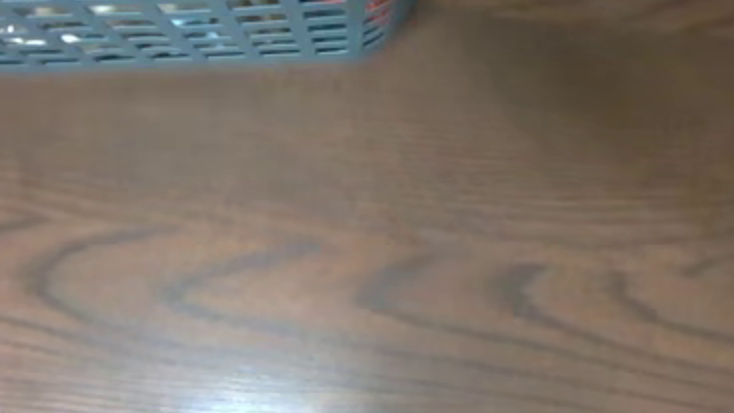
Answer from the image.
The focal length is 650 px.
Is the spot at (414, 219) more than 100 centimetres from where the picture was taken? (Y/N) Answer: N
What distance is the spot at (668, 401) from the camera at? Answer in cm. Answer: Somewhere near 43.6 centimetres.
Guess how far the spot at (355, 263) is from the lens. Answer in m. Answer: Close to 0.457 metres.
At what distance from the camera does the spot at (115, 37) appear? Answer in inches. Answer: I'd say 15.6 inches.
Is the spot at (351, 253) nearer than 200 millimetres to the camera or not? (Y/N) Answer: N
